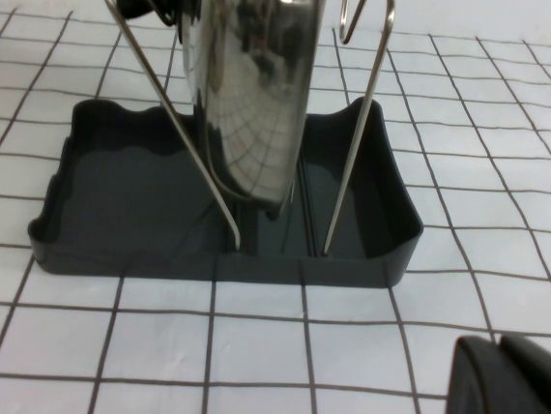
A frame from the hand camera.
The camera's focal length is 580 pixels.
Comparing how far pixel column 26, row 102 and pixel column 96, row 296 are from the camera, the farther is pixel column 26, row 102.
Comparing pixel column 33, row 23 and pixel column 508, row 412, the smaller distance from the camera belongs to pixel column 508, row 412.
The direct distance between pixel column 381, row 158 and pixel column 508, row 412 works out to 29.8 cm.
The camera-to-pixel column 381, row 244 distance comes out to 34.3 cm.
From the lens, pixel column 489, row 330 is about 31.2 cm away.
